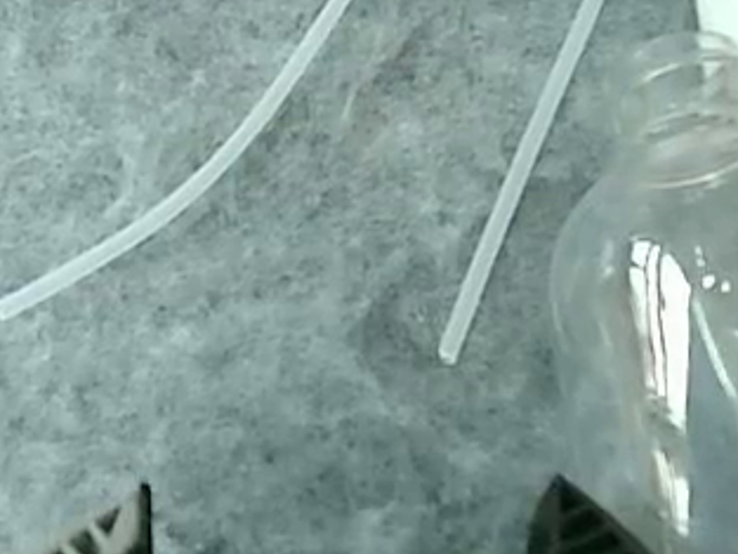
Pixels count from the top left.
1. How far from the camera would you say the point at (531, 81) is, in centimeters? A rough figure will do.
The camera is 17 centimeters from the point at (531, 81).
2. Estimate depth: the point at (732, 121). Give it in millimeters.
Close to 161 millimeters.
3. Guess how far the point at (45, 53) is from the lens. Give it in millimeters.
The camera is 181 millimeters from the point at (45, 53).
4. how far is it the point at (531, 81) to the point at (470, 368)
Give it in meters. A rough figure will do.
About 0.05 meters apart.
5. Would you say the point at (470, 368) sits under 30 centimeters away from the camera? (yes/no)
Yes.
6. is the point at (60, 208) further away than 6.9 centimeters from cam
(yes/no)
Yes.
